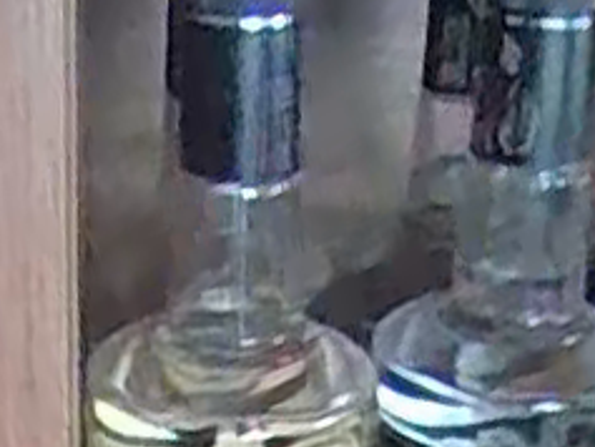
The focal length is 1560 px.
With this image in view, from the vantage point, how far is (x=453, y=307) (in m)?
0.476

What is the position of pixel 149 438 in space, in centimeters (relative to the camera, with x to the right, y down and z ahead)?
(-4.4, 6.3, 45.8)

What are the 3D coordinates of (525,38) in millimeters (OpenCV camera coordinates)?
(62, -50, 426)

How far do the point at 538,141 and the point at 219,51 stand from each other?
9.6 centimetres

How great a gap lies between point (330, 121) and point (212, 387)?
21.4 cm

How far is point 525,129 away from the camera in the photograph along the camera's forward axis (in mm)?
437

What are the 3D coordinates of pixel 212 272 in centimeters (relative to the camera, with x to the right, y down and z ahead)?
(-2.4, 1.4, 43.5)

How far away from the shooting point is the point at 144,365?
44.6cm

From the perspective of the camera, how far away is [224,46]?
400 millimetres

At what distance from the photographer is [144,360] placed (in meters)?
0.445

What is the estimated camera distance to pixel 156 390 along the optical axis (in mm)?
454

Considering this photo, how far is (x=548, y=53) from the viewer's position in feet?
1.408

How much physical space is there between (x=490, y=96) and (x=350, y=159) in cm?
23.1

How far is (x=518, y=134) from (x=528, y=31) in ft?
0.097

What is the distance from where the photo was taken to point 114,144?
0.584m

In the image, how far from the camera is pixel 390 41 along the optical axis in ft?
2.077
